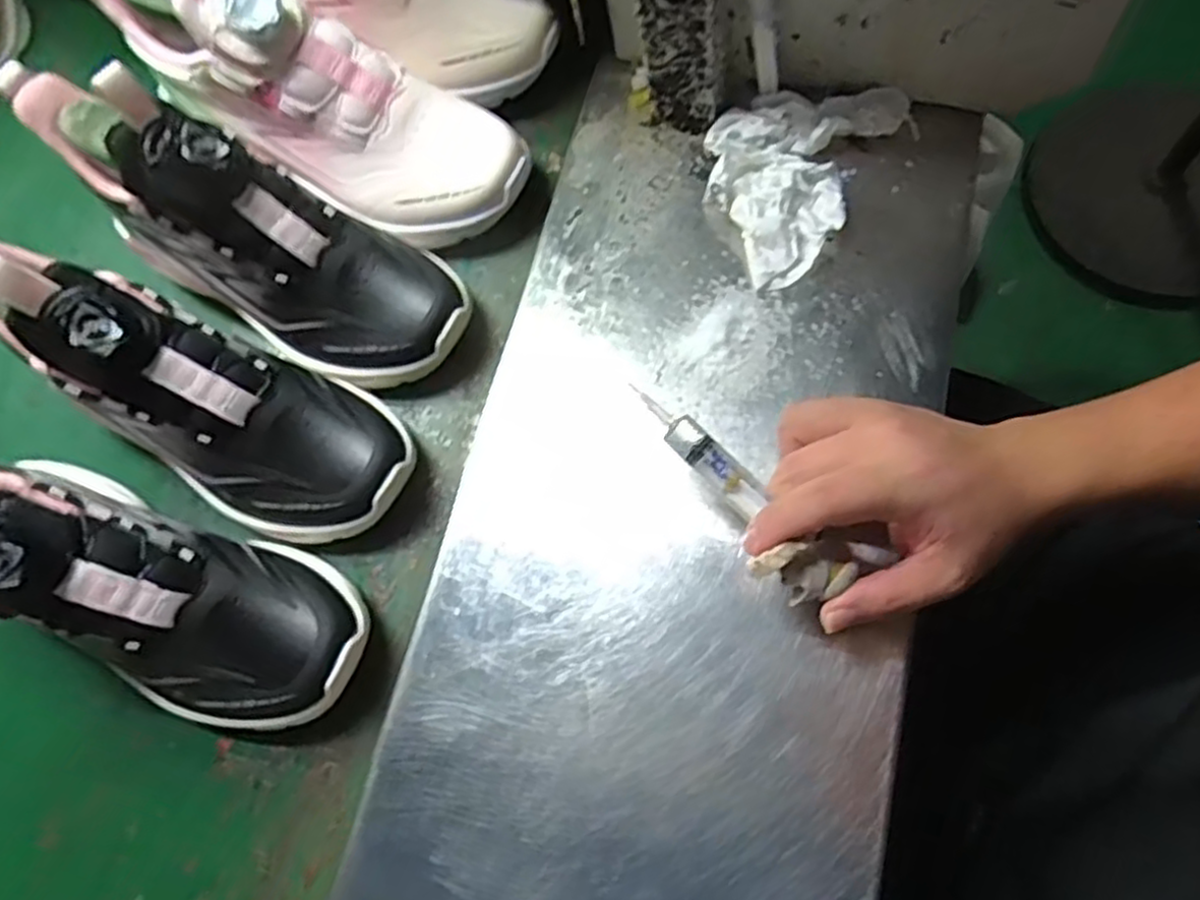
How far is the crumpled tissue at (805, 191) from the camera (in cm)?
43.0
